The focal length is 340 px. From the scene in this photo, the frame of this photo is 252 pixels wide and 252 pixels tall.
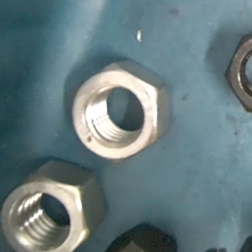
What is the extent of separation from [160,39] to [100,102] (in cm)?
2.5

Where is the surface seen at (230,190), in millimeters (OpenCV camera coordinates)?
(32, 19, 107)

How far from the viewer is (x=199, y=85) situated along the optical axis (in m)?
0.101

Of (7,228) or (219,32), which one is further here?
(7,228)

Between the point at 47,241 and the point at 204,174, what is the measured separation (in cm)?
5.1

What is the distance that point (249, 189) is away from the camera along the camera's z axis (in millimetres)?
105

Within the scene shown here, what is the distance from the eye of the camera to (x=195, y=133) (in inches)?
4.14

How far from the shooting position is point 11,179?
0.124 metres

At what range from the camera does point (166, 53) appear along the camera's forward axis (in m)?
0.102

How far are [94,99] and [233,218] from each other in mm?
54

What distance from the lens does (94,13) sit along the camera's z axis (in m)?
0.106

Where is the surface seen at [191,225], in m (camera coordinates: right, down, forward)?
(0.021, 0.030, 0.114)

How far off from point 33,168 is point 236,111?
0.063 m

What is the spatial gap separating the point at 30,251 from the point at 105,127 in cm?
4.1

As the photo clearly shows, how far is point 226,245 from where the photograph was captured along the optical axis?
11.2 centimetres

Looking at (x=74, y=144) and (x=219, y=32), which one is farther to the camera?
(x=74, y=144)

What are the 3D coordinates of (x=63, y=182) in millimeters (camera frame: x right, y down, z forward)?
(-16, 14, 115)

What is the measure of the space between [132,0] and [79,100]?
3.0cm

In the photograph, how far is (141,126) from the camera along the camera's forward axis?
11.1cm

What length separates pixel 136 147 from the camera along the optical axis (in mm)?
106
